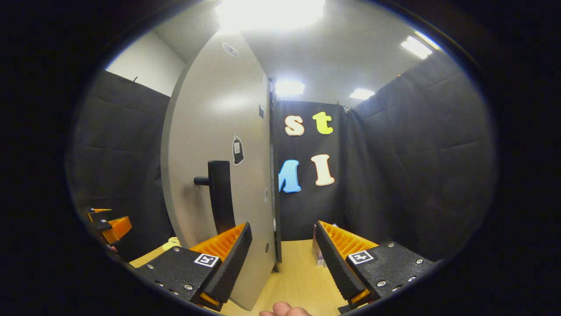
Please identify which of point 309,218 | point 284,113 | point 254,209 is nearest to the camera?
point 254,209

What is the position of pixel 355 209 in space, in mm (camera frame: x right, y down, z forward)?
(582, 425, 934)

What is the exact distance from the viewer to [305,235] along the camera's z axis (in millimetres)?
897

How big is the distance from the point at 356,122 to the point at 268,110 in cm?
107.8

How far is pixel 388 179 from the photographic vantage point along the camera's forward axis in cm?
75.0

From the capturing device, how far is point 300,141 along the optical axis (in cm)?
118.2

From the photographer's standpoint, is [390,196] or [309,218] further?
[309,218]

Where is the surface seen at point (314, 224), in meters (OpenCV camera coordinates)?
(0.246, 0.532, 0.935)

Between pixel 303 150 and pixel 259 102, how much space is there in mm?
854

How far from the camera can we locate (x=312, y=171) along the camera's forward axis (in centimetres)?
108.1

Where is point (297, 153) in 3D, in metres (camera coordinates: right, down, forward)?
(0.135, -0.074, 1.131)

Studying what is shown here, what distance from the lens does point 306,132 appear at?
1232 millimetres

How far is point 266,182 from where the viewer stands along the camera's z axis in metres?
0.36

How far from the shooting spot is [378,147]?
0.87m

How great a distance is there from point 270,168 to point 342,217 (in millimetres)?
921

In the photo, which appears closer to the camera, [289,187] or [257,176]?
[257,176]

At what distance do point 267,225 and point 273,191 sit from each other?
0.400 feet

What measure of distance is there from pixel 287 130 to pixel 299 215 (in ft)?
2.65

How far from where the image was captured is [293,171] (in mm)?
1057

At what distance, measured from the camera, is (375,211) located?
0.80 m

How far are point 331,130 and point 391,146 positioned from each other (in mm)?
641

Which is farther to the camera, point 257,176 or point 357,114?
point 357,114

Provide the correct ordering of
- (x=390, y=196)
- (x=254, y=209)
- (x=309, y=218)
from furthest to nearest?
(x=309, y=218) > (x=390, y=196) > (x=254, y=209)
